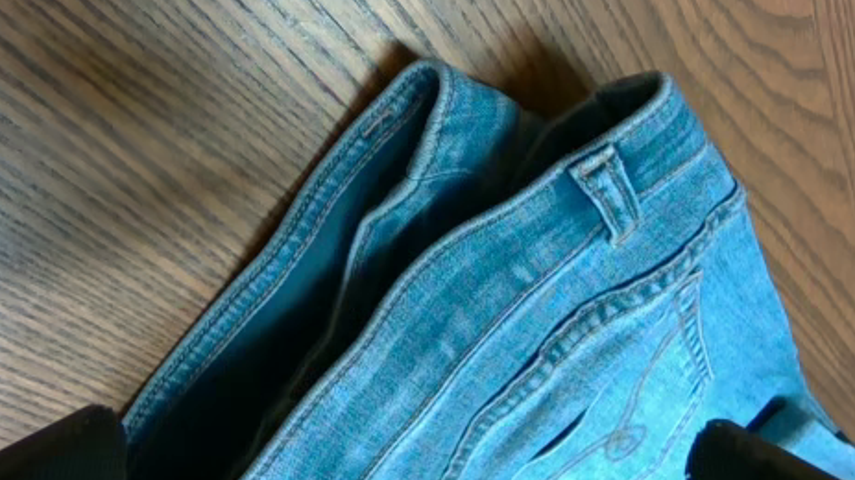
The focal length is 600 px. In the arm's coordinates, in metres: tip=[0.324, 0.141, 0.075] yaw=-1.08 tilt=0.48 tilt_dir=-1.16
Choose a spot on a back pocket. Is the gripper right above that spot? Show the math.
Back pocket: at (623, 357)
Going straight down, the gripper lands at: (261, 216)
Error right in the image: about 0.122 m
Error up in the image: about -0.074 m
Image right, in the arm's axes = (cos(yaw), sin(yaw)) = (cos(-1.08), sin(-1.08)) = (0.471, -0.882)
Image up, in the arm's axes = (-sin(yaw), cos(yaw)) = (0.882, 0.471)
Move = error right * image right + error up * image up = 0.122 * (0.471, -0.882) + (-0.074) * (0.882, 0.471) = (-0.008, -0.142) m
Target = tip + move = (0.324, 0.141) + (-0.008, -0.142) = (0.316, -0.001) m
Distance to move = sqrt((-0.008)^2 + (-0.142)^2) = 0.142 m
Lined up (within 0.02 m)? 0.142 >= 0.02, so no
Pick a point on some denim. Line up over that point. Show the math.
Denim: at (438, 390)
Going straight down, the gripper lands at: (261, 216)
Error right in the image: about 0.038 m
Error up in the image: about -0.051 m
Image right, in the arm's axes = (cos(yaw), sin(yaw)) = (cos(-1.08), sin(-1.08)) = (0.471, -0.882)
Image up, in the arm's axes = (-sin(yaw), cos(yaw)) = (0.882, 0.471)
Move = error right * image right + error up * image up = 0.038 * (0.471, -0.882) + (-0.051) * (0.882, 0.471) = (-0.027, -0.058) m
Target = tip + move = (0.324, 0.141) + (-0.027, -0.058) = (0.297, 0.083) m
Distance to move = sqrt((-0.027)^2 + (-0.058)^2) = 0.064 m
Lined up before moving (within 0.02 m)? 0.064 >= 0.02, so no
